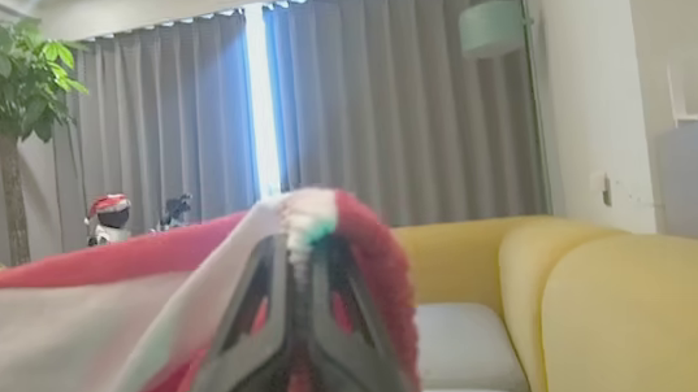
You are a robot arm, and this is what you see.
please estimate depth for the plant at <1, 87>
3.23 metres
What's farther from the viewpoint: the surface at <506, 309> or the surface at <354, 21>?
the surface at <354, 21>
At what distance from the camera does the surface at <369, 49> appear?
3.80 metres
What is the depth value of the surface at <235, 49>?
3.94 metres
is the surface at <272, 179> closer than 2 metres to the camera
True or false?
false
